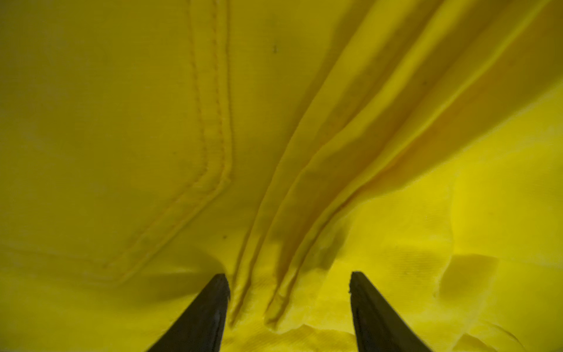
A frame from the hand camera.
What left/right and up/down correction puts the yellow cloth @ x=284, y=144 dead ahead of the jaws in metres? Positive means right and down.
(0.001, -0.062)

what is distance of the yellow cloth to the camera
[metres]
0.078

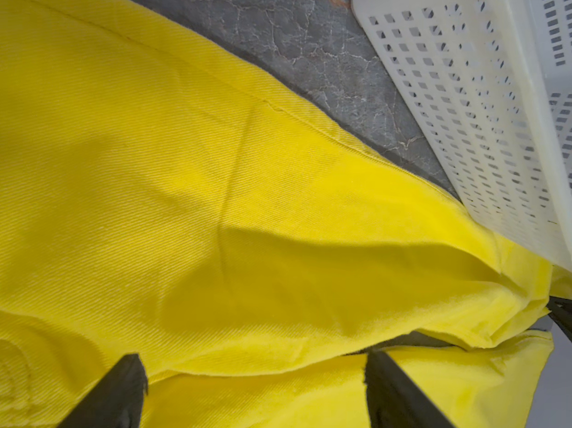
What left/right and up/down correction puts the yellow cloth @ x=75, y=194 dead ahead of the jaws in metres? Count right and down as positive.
(-0.076, -0.026)

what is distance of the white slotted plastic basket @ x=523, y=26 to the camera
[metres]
0.125

